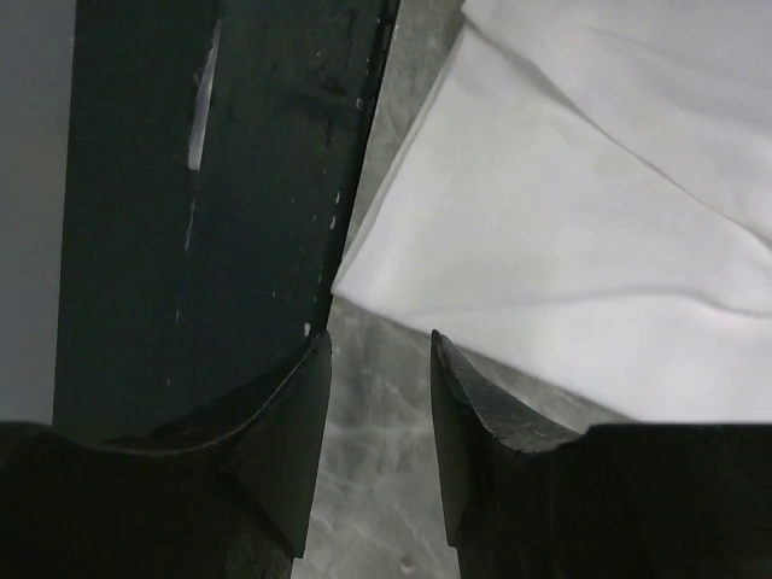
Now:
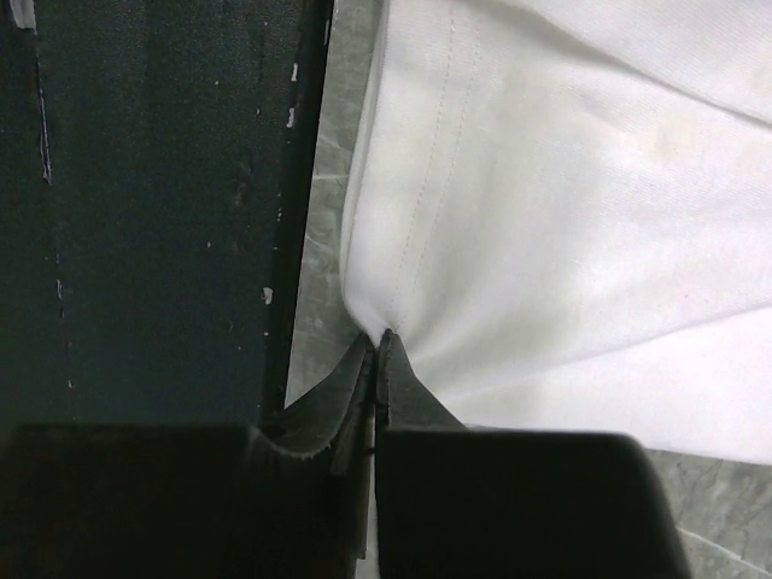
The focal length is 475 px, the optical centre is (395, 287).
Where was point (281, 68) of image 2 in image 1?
[330, 195]
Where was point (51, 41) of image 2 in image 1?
[206, 176]
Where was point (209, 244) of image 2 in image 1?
[274, 293]
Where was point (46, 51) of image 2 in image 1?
[202, 180]
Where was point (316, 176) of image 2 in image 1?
[344, 257]
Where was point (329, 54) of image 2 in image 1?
[358, 190]
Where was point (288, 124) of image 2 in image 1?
[331, 226]
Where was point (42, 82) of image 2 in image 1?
[196, 196]
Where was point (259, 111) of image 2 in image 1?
[315, 218]
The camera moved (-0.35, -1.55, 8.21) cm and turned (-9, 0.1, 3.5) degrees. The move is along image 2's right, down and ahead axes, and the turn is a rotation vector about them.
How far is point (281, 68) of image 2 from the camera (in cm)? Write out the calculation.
Same point in image 1: (330, 195)
Lens distortion: small
Without the rotation = (330, 195) rotated by (9, -0.1, -3.5) degrees = (318, 119)
Disparity in y = 119 − 68 = 51 px
Pixels from centre = 119 − 287 = -168 px
Depth = (focal length × move down − pixels from centre × move ahead) ÷ disparity = (475 × (-1.55) − (-168) × 8.21) ÷ 51 = (-736.25 − (-1379.28)) ÷ 51 = 643.03 ÷ 51 = 12.6 cm
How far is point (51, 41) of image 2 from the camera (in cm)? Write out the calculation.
Same point in image 1: (206, 176)
Lens distortion: small
Without the rotation = (206, 176) rotated by (9, -0.1, -3.5) degrees = (187, 106)
Disparity in x = 187 − 51 = 136 px
Pixels from centre = 187 − 395 = -208 px
Depth = (focal length × move right − pixels from centre × move ahead) ÷ disparity = (475 × (-0.35) − (-208) × 8.21) ÷ 136 = (-166.25 − (-1707.68)) ÷ 136 = 1541.43 ÷ 136 = 11.3 cm
